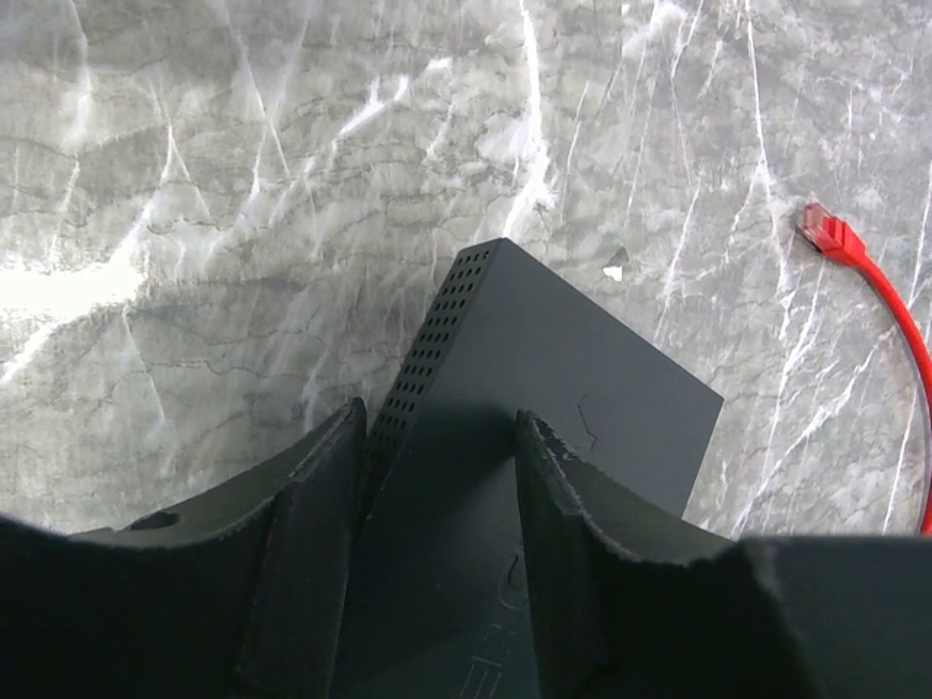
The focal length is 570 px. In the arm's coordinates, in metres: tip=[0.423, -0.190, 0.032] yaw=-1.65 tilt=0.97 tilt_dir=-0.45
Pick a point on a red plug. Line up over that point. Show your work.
Red plug: pixel (826, 232)
Spot straight below the gripper: (441, 420)
Gap right in the image ≈ 0.187 m
Gap up in the image ≈ 0.072 m
Image right, in the arm's axes = (cos(yaw), sin(yaw)) = (cos(-1.65), sin(-1.65)) = (-0.079, -0.997)
Image up, in the arm's axes = (-sin(yaw), cos(yaw)) = (0.997, -0.079)
Move = gap right × image right + gap up × image up = 0.187 × (-0.079, -0.997) + 0.072 × (0.997, -0.079) = (0.057, -0.192) m
Target = tip + move = (0.423, -0.190) + (0.057, -0.192) = (0.480, -0.382) m
Length of the move = √(0.057² + (-0.192)²) = 0.200 m
Already lined up (within 0.02 m)? 0.200 ≥ 0.02, so no
